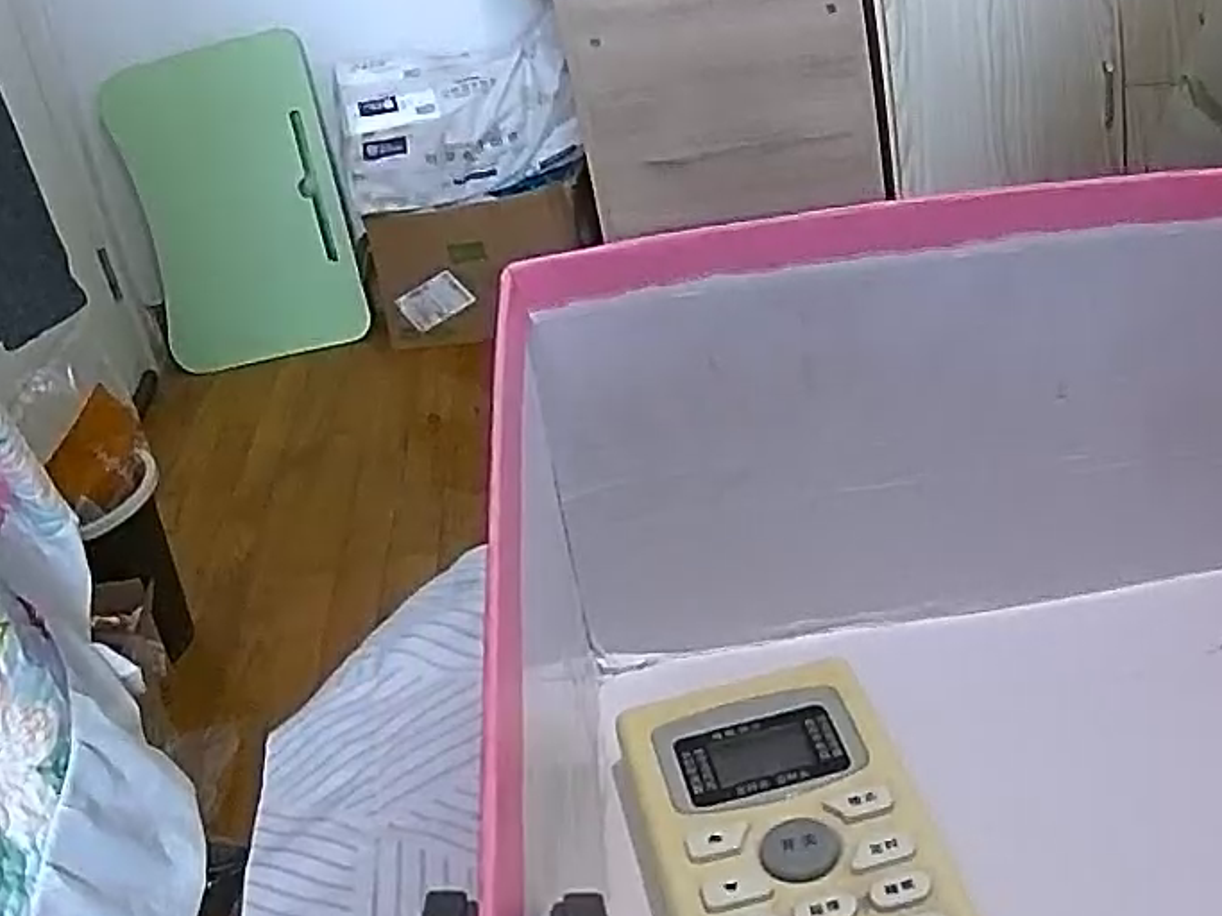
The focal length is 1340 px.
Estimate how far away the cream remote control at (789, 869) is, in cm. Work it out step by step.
Physical span ~ 5.5 cm
Edge pixels: (657, 905), (934, 832)
Apparent span = sqrt((934 - 657)**2 + (905 - 832)**2) = 286 px
Distance = focal length * physical span / apparent span = 1340 * 5.5 / 286 = 25.8 cm
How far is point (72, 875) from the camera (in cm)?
101.8
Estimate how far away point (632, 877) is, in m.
0.264
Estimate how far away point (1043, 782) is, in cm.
27.1
